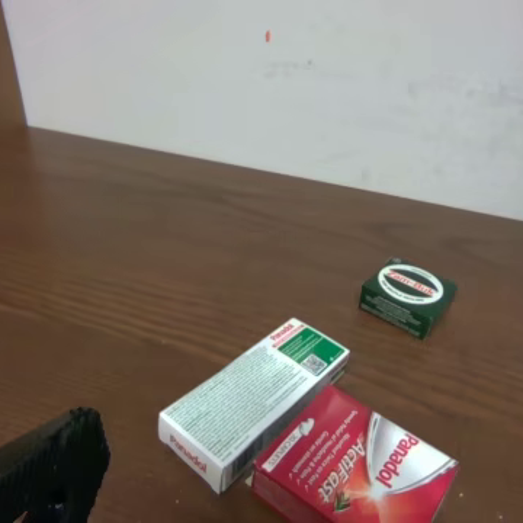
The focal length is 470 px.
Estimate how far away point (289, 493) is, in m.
0.231
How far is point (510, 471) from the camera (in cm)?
28.6
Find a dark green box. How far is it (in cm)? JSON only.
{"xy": [407, 297], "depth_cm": 38.3}
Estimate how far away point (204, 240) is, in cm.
47.1
